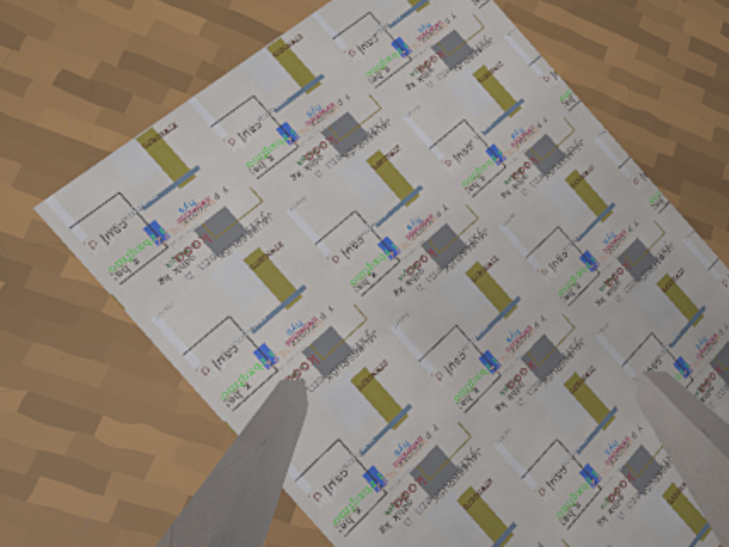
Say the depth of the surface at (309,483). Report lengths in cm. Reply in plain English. About 19.0 cm from the camera.
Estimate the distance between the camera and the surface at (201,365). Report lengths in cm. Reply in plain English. Roughly 19.1 cm.
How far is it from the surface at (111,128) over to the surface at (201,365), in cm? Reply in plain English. Looks like 10.2 cm.
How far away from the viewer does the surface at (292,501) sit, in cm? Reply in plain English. It's 19.0 cm away.
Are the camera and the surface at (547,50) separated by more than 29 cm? No.
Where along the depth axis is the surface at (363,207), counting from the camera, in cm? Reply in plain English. Its depth is about 19.4 cm.
